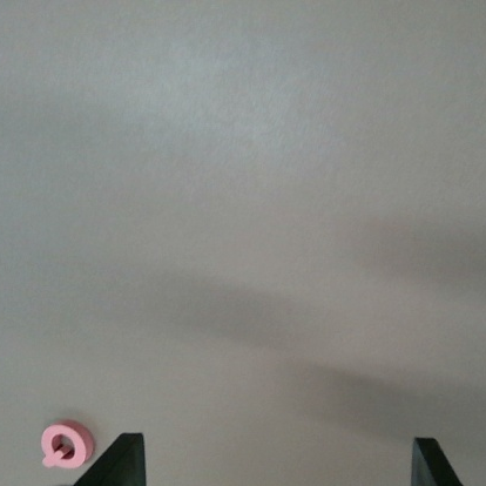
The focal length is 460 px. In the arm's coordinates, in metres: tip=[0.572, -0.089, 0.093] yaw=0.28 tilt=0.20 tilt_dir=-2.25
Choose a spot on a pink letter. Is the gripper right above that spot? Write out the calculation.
Pink letter: pixel (68, 444)
Going straight down, the gripper lands at: (317, 361)
Error right in the picture ≈ -0.171 m
Error up in the picture ≈ -0.069 m
Picture right, in the arm's axes = (cos(yaw), sin(yaw)) = (cos(0.28), sin(0.28)) = (0.961, 0.276)
Picture up, in the arm's axes = (-sin(yaw), cos(yaw)) = (-0.276, 0.961)
Move = error right · picture right + error up · picture up = -0.171 · (0.961, 0.276) + (-0.069) · (-0.276, 0.961) = (-0.145, -0.114) m
Goal = tip + move = (0.572, -0.089) + (-0.145, -0.114) = (0.427, -0.203) m
Distance to move = √((-0.145)² + (-0.114)²) = 0.184 m
Lined up (within 0.02 m)? 0.184 ≥ 0.02, so no
